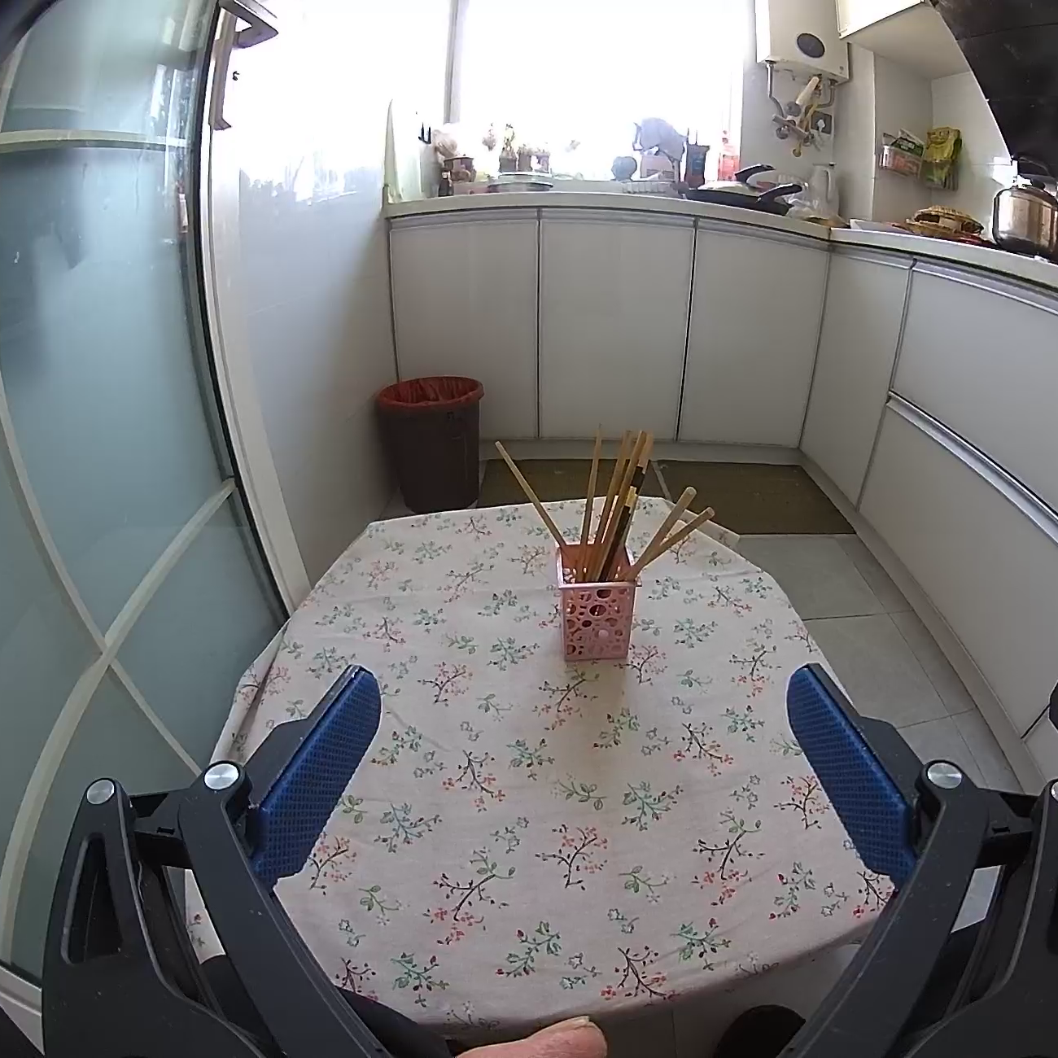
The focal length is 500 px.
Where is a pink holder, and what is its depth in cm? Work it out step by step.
Location: (593, 615)
Opposite edges: (560, 603), (634, 599)
Size in pixels = sqrt((634 - 560)**2 + (603 - 599)**2) = 74 px
True size ~ 6.9 cm
Depth = focal length * true size / size in pixels = 500 * 6.9 / 74 = 46.6 cm
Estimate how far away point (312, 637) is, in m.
0.510
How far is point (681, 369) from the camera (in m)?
1.330
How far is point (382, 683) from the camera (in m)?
0.468
